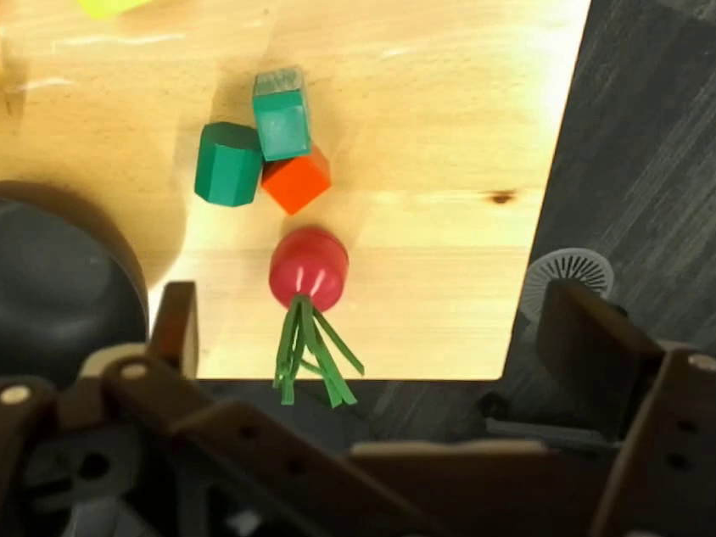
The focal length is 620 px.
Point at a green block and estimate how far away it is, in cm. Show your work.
Pixel: (229, 165)
Edge pixels: (223, 206), (236, 124)
Span in pixels = sqrt((236 - 223)^2 + (206 - 124)^2) = 83 px
Physical span ≈ 5.2 cm
Distance from the camera = focal length * physical span / span in pixels = 620 * 5.2 / 83 = 38.8 cm
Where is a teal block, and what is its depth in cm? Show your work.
Pixel: (282, 118)
Edge pixels: (273, 72), (289, 159)
Span in pixels = sqrt((289 - 273)^2 + (159 - 72)^2) = 88 px
Physical span ≈ 5.1 cm
Distance from the camera = focal length * physical span / span in pixels = 620 * 5.1 / 88 = 35.9 cm
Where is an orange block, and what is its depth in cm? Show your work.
Pixel: (297, 178)
Edge pixels: (272, 197), (325, 158)
Span in pixels = sqrt((325 - 272)^2 + (197 - 158)^2) = 66 px
Physical span ≈ 4.2 cm
Distance from the camera = focal length * physical span / span in pixels = 620 * 4.2 / 66 = 39.5 cm
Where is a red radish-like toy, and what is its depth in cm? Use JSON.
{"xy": [307, 265], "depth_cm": 40.9}
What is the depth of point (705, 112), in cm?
119.6
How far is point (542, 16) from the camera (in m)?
0.349
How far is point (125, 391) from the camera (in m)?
0.108
